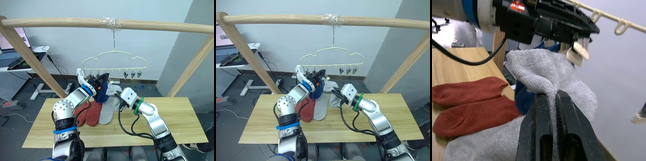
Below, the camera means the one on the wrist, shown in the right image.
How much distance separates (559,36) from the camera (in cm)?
15.4

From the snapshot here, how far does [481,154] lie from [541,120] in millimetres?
78

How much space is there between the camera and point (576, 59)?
0.500 ft

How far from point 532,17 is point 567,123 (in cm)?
10.4

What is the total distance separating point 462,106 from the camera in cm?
29.3

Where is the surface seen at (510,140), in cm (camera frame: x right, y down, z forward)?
(-2.1, 4.5, 9.5)

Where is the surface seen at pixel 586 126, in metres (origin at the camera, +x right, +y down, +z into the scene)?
(0.023, 0.023, 0.064)

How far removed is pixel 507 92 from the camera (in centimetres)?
38.4

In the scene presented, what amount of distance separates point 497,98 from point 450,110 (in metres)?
0.110

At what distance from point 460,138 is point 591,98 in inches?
10.26

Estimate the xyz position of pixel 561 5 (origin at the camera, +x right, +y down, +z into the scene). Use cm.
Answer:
(2.4, -7.7, 13.6)

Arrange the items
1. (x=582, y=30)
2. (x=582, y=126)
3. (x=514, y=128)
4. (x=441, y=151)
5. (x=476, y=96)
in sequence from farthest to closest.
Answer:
(x=476, y=96)
(x=441, y=151)
(x=582, y=30)
(x=514, y=128)
(x=582, y=126)

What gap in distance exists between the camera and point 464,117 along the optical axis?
0.899 ft

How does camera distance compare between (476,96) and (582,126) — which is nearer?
(582,126)

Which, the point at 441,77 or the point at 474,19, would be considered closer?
the point at 474,19

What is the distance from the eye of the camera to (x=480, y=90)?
0.350 metres

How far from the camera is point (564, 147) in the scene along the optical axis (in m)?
0.063

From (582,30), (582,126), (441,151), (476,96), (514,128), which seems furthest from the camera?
(476,96)

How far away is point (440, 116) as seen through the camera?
10.24 inches

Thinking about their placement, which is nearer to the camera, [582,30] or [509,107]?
[582,30]

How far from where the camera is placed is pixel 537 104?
7.6cm

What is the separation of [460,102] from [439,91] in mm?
57

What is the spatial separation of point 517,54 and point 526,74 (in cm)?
1.8
